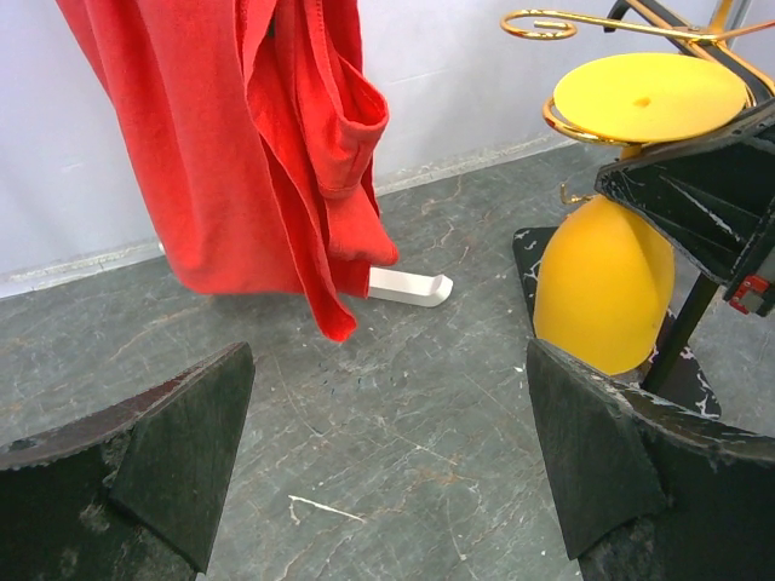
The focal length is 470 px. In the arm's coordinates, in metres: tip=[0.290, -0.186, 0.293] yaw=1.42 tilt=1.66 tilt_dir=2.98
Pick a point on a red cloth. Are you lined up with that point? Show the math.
Red cloth: at (286, 124)
Spot straight below the gripper: below the picture
Offset right in the picture ≈ -0.058 m
Offset up in the picture ≈ 0.168 m
Picture right, in the arm's axes = (cos(yaw), sin(yaw)) = (cos(1.42), sin(1.42)) = (0.150, 0.989)
Picture up, in the arm's axes = (-sin(yaw), cos(yaw)) = (-0.989, 0.150)
Move = offset right * picture right + offset up * picture up = -0.058 * (0.150, 0.989) + 0.168 * (-0.989, 0.150) = (-0.175, -0.032) m
Goal = tip + move = (0.290, -0.186) + (-0.175, -0.032) = (0.115, -0.218) m
Length of the move = sqrt((-0.175)^2 + (-0.032)^2) = 0.178 m
Lined up (within 0.02 m)? 0.178 >= 0.02, so no
